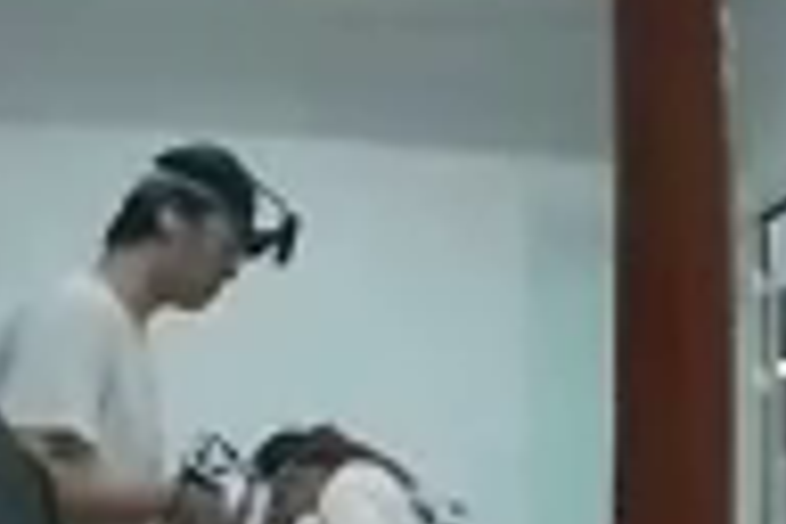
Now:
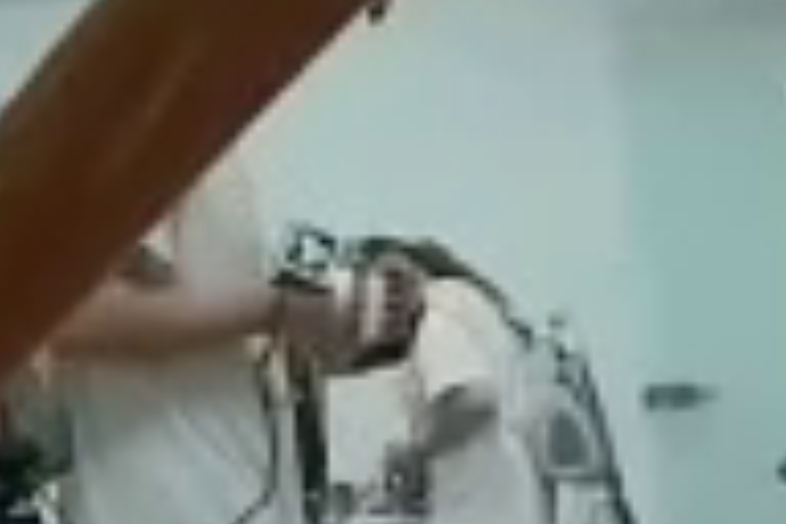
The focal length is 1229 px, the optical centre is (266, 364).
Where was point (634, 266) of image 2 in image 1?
[522, 456]
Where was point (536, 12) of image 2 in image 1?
[457, 213]
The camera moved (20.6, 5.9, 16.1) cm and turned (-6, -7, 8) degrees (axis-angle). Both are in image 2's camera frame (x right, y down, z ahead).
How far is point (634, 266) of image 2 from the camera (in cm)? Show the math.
Match in image 1: (522, 456)
Lens distortion: too large to triangulate
Depth by eye: about 388.7 cm
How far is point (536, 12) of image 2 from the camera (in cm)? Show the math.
Match in image 1: (457, 213)
Lens distortion: too large to triangulate
Depth by eye: about 396.3 cm
